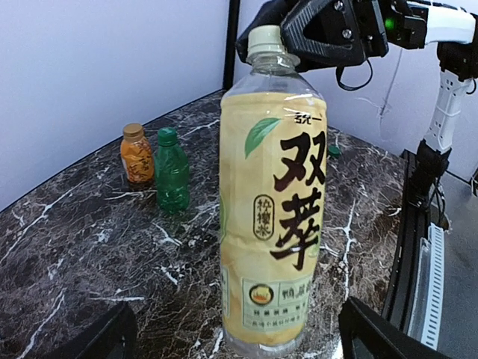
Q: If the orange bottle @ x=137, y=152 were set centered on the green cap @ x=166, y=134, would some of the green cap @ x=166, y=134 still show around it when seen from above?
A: no
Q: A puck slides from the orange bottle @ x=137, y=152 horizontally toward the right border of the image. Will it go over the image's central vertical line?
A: yes
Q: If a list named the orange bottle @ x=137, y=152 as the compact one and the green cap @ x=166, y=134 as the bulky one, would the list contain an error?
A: yes
